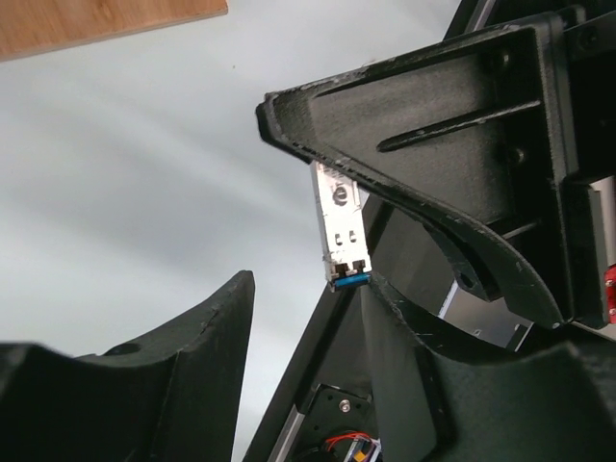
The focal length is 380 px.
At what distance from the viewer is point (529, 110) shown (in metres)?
0.118

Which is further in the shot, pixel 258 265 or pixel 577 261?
pixel 258 265

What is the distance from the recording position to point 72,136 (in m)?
0.344

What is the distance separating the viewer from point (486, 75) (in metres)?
0.122

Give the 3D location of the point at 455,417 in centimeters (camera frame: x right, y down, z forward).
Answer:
(2.2, 2.8, 5.8)

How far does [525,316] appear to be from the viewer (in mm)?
143

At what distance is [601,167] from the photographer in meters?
0.122

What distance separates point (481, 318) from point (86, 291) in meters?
0.467

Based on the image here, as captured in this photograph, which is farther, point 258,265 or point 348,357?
point 348,357

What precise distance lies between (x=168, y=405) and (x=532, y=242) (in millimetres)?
127

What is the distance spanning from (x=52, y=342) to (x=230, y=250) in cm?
19.2

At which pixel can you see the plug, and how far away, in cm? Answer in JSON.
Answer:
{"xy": [339, 217], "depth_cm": 12.4}

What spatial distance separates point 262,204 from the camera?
0.399 metres

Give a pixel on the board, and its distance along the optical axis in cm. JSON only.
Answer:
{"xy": [97, 19], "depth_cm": 33.1}

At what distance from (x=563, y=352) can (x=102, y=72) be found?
40.9 cm

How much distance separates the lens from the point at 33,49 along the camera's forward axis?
324 millimetres

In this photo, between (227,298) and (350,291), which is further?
(350,291)

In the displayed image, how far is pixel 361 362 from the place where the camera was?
17.75 inches

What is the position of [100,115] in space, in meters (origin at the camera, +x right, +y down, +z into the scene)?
(-0.197, -0.110, 0.348)
